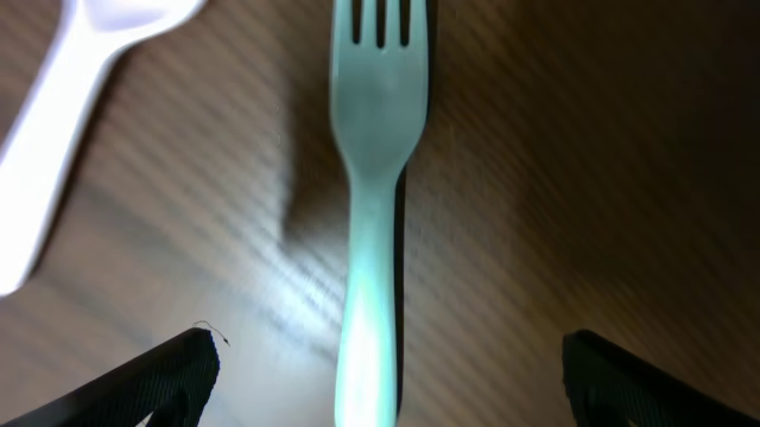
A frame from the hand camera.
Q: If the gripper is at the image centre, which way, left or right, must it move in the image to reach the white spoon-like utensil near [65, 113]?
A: left
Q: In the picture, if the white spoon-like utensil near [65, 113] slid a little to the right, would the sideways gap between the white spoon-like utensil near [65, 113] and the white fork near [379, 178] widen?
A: no
